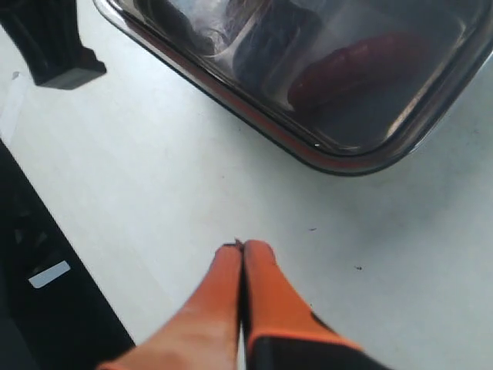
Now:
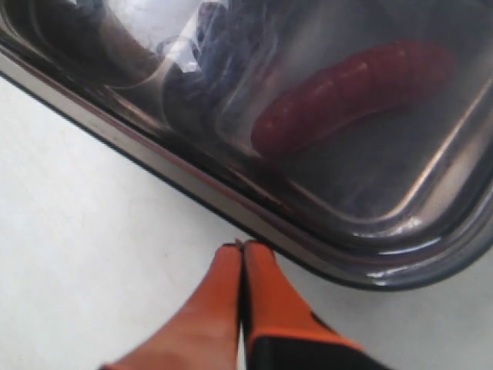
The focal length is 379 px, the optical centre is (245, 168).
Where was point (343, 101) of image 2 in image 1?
[351, 70]
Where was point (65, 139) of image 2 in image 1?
[155, 96]
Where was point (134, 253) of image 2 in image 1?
[200, 175]
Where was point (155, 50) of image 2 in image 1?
[222, 35]
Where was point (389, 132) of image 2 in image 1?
[383, 95]
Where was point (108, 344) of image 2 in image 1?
[180, 236]
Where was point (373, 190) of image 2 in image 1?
[369, 134]
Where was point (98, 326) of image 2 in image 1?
[173, 223]
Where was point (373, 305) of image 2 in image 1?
[364, 211]
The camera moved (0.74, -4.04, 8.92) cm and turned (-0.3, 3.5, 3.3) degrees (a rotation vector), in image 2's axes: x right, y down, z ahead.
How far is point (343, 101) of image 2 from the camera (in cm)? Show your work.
In image 1: (351, 70)
Lens distortion: small
Without the rotation = (351, 70) rotated by (0.3, -3.5, -3.3) degrees = (321, 64)
Disparity in y = 64 - 101 = -37 px
Pixels from centre = 64 - 168 = -104 px
Depth = (focal length * move down - pixels from centre * move ahead) / disparity = (379 * (-4.04) - (-104) * 8.92) / (-37) = (-1531.16 - (-927.68)) / (-37) = -603.48 / (-37) = 16.3 cm
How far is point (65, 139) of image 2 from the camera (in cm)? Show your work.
In image 1: (155, 96)
Lens distortion: small
Without the rotation = (155, 96) rotated by (0.3, -3.5, -3.3) degrees = (126, 99)
Disparity in x = 126 - 65 = 61 px
Pixels from centre = 126 - 245 = -119 px
Depth = (focal length * move right - pixels from centre * move ahead) / disparity = (379 * 0.74 - (-119) * 8.92) / 61 = (280.46 - (-1061.48)) / 61 = 1341.94 / 61 = 22.0 cm
